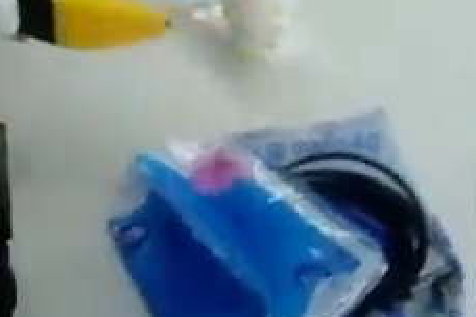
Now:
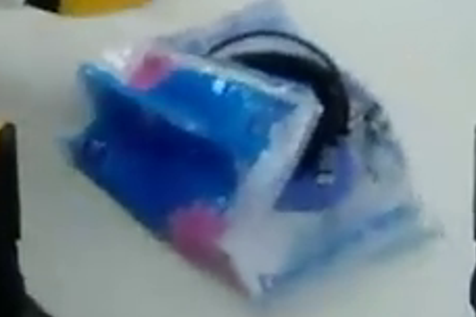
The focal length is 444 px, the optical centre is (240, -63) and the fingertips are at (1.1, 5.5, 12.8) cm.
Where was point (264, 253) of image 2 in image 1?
out of view
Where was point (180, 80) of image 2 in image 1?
[240, 191]
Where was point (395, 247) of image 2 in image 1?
out of view
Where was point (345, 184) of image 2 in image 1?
out of view
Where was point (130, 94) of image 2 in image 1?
[173, 196]
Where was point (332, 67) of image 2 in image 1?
[416, 204]
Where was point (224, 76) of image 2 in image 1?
[280, 195]
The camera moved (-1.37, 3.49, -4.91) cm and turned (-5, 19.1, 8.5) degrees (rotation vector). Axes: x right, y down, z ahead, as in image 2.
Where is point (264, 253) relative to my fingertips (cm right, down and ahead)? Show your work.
Match in image 1: out of view, so can't triangulate
Depth by eye ~ 18.4 cm
Right of the camera ~ 1.2 cm
Down from the camera ~ 16.1 cm
Offset = (right, down, depth) - fingertips = (1.2, 16.1, 18.4) - (1.1, 5.5, 12.8) = (0.1, 10.6, 5.6) cm
Is that point where the fingertips would close? no
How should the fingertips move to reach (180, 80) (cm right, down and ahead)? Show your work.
Match in image 1: (240, 191)
Lens distortion: too large to triangulate
Depth by eye ~ 26.3 cm
Right of the camera ~ -3.7 cm
Down from the camera ~ 8.8 cm
Offset = (right, down, depth) - fingertips = (-3.7, 8.8, 26.3) - (1.1, 5.5, 12.8) = (-4.8, 3.3, 13.5) cm
Is that point where the fingertips would close? no
